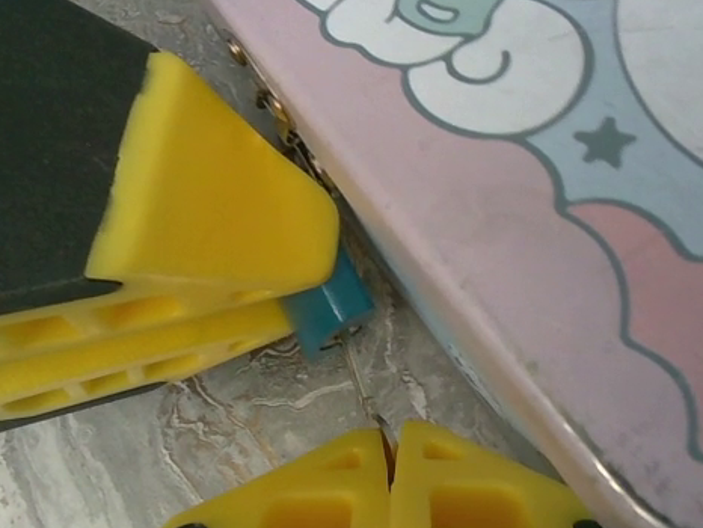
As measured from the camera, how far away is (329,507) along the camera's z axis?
7.4cm

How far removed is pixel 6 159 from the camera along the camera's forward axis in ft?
0.235

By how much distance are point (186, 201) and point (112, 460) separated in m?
0.102

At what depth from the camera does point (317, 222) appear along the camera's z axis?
98 mm

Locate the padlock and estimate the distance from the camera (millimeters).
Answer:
[331,306], 100 millimeters

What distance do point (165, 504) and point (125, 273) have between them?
0.094 metres

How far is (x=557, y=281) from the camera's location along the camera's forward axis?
2.50 inches

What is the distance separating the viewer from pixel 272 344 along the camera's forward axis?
0.153 metres

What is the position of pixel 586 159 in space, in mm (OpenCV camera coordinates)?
(28, -12, 68)

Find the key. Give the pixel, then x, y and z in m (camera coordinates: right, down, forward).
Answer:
(388, 451), at (0.005, 0.026, 0.083)

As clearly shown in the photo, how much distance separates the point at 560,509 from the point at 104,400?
0.097 metres

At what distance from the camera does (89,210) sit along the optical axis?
0.072 metres

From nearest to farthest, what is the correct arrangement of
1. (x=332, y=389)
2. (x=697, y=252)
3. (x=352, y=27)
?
(x=697, y=252)
(x=352, y=27)
(x=332, y=389)

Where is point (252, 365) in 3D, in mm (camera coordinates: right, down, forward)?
(-25, 26, 152)

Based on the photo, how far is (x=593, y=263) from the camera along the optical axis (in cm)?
6.3

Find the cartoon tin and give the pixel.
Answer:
[622,98]

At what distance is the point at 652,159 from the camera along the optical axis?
0.066 metres

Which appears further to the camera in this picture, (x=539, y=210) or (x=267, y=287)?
(x=267, y=287)

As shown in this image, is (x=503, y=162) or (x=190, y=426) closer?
(x=503, y=162)
